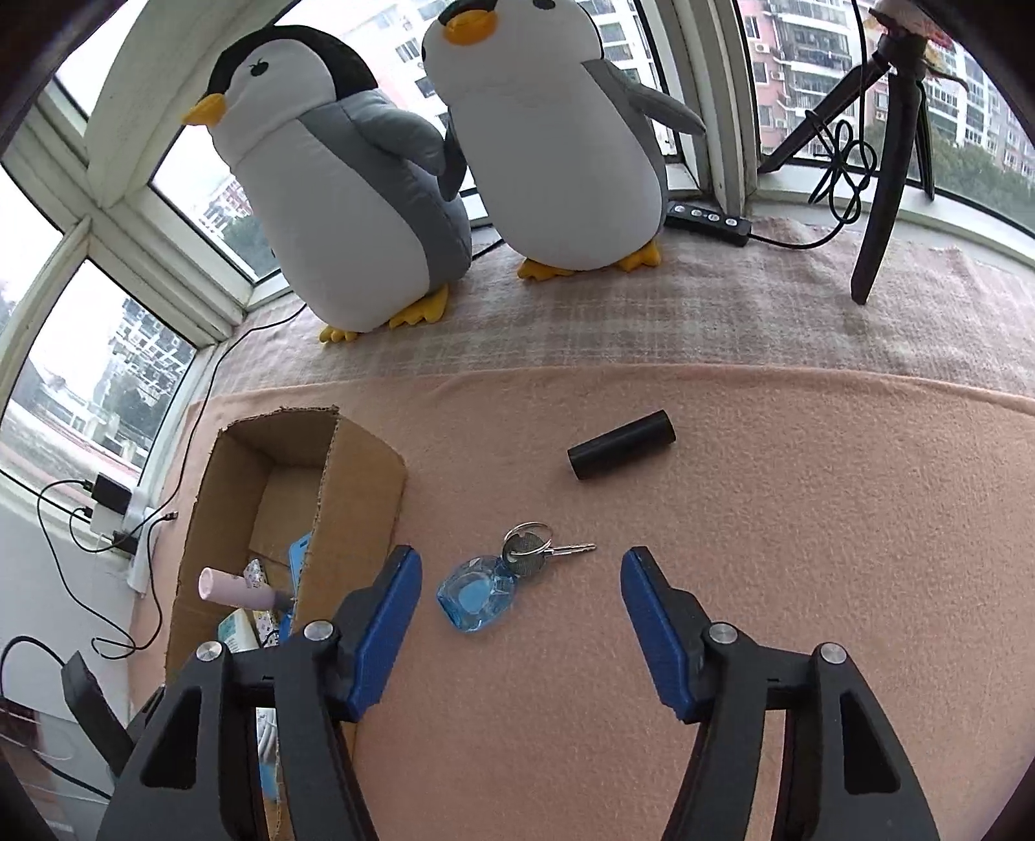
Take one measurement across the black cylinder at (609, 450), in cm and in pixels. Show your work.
Physical span ≈ 5.2 cm
Edge pixels: (572, 467), (671, 425)
Span in pixels = √((671 - 572)² + (467 - 425)²) = 108 px
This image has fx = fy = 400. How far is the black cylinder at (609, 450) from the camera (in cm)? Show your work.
Depth = focal length × physical span / span in pixels = 400 × 5.2 / 108 = 19.3 cm
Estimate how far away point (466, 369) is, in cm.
26.4
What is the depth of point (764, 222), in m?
0.222
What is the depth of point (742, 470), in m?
0.168
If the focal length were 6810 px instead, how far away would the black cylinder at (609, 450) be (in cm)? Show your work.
Depth = focal length × physical span / span in pixels = 6810 × 5.2 / 108 = 327.9 cm
